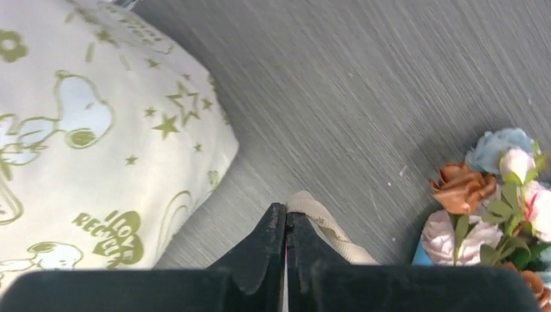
The scene depth at pixel (x=209, y=179) is 9.8in.
Pixel (x=264, y=259) lies at roughly 3.4in from the camera.
Looking at pixel (x=57, y=208) and pixel (x=380, y=72), what sits nearer the lens is pixel (x=57, y=208).
From where the picture was taken, pixel (x=439, y=11) is about 12.0in away.
Pixel (x=111, y=37) is at a depth of 7.5in.
From the viewpoint of this photo, pixel (x=535, y=78) is 13.1in away.
The actual distance between pixel (x=264, y=259) and pixel (x=209, y=179) is close to 6.6in.
The distance from pixel (x=380, y=72) to pixel (x=111, y=37) is 8.2in.
